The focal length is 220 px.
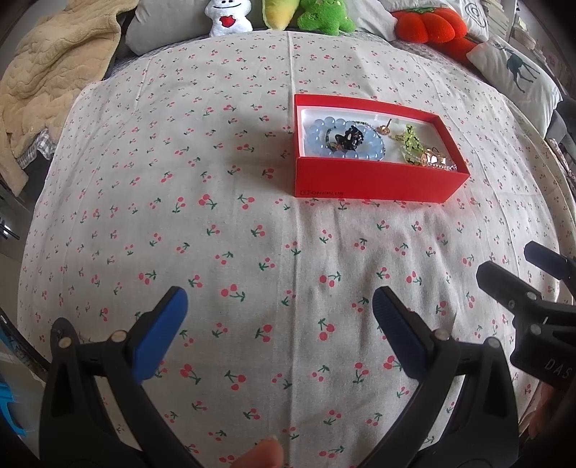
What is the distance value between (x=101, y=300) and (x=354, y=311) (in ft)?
0.77

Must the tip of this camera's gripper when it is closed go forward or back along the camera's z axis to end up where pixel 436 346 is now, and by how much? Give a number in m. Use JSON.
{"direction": "back", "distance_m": 0.075}

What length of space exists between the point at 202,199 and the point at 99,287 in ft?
0.47

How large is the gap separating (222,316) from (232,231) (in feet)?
0.24

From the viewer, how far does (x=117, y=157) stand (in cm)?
24.4

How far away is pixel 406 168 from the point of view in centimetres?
15.9

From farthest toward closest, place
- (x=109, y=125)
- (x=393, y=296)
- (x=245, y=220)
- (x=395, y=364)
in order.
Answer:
(x=109, y=125)
(x=245, y=220)
(x=395, y=364)
(x=393, y=296)

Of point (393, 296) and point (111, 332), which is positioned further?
point (111, 332)

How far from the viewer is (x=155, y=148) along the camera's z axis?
243 millimetres

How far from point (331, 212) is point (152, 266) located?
170 mm

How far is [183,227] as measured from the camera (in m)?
0.19

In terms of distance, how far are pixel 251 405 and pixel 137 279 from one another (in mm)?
143

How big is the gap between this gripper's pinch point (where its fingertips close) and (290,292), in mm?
40

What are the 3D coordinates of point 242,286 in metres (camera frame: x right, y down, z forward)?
(-0.028, 0.047, 0.167)

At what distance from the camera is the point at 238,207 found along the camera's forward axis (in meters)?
0.20

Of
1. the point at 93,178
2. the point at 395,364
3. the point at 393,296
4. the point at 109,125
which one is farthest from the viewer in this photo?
the point at 109,125

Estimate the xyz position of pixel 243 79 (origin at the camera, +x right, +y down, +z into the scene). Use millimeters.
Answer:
(-57, -241, 302)

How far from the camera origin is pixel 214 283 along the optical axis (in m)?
0.17

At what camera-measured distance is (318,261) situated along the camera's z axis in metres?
0.18

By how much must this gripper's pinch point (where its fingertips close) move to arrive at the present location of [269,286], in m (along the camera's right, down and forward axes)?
(-0.007, 0.012, 0.037)

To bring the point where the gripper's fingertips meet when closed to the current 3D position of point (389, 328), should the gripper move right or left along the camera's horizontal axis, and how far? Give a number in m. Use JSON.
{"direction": "right", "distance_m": 0.051}

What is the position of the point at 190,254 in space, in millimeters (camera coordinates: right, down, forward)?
(-75, 24, 178)

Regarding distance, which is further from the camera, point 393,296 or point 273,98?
point 273,98

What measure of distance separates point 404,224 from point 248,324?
0.17m

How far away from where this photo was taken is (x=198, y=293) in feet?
0.54

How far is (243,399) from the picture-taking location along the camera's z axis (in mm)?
123
